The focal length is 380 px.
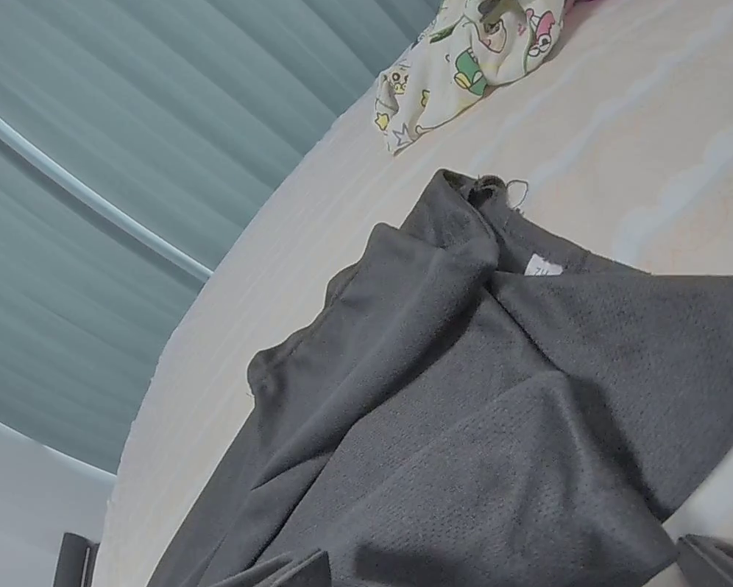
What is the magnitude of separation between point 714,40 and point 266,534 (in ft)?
1.171

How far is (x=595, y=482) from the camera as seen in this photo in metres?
0.066

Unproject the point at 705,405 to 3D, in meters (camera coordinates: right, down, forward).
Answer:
(0.075, 0.023, 0.060)

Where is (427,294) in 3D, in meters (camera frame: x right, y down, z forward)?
(0.024, 0.000, 0.154)

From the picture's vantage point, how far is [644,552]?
0.174ft

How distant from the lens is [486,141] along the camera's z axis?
25.4 cm

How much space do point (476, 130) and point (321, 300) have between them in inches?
6.93

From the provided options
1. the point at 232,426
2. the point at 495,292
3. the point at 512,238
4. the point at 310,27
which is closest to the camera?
the point at 495,292

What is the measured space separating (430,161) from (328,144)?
0.710 m

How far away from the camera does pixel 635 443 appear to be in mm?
69

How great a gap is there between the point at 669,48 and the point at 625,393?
0.732 feet

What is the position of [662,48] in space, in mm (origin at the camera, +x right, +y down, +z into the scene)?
(161, -160, 168)

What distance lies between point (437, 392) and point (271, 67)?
64.35 inches

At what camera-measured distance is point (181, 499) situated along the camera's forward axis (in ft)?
1.195

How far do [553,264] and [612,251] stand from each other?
0.079 ft

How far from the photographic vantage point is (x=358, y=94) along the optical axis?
152.1cm

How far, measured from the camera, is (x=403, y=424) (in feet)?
0.444

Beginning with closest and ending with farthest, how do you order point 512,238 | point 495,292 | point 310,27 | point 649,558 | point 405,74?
1. point 649,558
2. point 495,292
3. point 512,238
4. point 405,74
5. point 310,27

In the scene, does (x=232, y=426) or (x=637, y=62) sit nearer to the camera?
(x=637, y=62)

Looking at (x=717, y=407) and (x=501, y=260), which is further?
(x=501, y=260)

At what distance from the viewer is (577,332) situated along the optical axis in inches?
3.97

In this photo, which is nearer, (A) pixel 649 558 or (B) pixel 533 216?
(A) pixel 649 558

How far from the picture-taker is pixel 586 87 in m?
0.201
